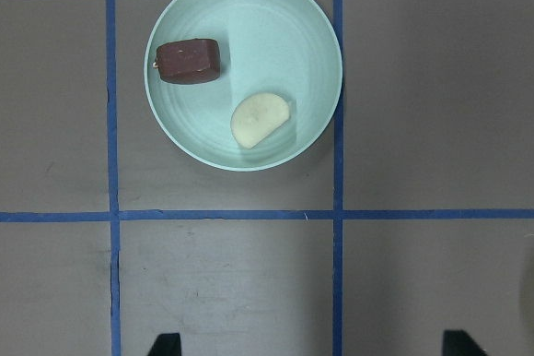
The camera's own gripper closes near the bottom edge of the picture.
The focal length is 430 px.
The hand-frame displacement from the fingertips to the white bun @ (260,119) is 0.028m to the left, 0.098m up and 0.271m forward.
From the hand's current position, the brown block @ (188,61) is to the left.
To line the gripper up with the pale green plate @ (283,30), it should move 0.006m to the left and 0.184m up.
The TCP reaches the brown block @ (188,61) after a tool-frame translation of 0.091m to the left, 0.147m up and 0.235m forward.
